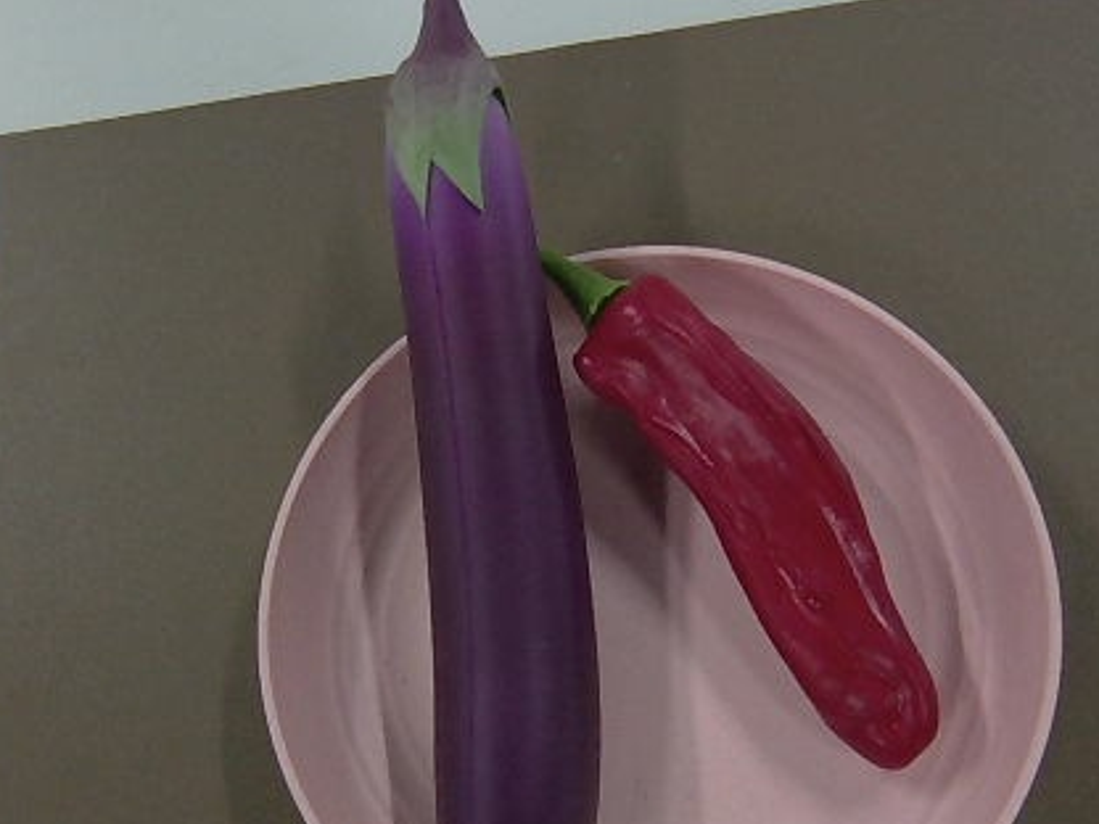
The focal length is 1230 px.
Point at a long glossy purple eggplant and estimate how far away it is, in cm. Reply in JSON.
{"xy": [500, 492], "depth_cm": 29.7}
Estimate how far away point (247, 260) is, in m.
0.39
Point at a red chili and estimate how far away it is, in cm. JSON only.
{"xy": [770, 484], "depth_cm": 30.2}
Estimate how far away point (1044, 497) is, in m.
0.33
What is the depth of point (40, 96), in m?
0.55
